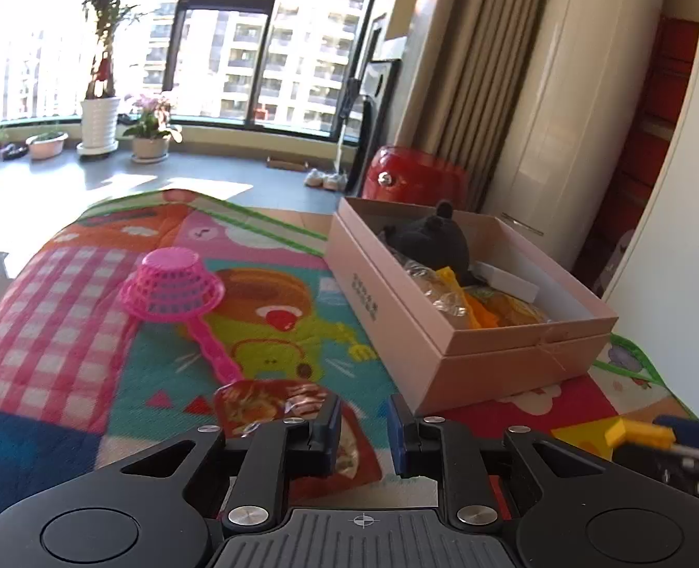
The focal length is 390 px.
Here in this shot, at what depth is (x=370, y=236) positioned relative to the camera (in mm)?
292

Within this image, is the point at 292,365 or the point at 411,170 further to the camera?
the point at 411,170

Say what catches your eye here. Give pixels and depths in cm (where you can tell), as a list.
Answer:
- red snack packet (278, 408)
- black plush toy (432, 242): 33.1 cm
- cardboard box (398, 325): 25.1 cm
- pink toy strainer (175, 289): 26.0 cm

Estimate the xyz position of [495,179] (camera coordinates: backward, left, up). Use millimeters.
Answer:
(-1107, -445, 327)

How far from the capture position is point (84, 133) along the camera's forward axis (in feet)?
6.944

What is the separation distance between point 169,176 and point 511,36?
6.499 ft

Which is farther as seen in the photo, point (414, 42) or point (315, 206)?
point (315, 206)

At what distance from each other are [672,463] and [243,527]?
0.191 meters

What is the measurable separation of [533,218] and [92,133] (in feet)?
8.847

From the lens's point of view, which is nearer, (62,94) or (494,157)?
(494,157)

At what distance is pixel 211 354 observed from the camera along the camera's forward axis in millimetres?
234

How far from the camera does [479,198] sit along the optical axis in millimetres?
1227

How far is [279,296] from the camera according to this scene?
313 mm

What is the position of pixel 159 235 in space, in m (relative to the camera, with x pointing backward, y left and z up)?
(-0.358, 0.192, 0.051)

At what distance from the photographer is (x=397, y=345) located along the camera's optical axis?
0.829 feet

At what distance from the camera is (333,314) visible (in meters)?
0.310

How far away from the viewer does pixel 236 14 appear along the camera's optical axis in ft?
7.447

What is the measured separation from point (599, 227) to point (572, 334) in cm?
109.6
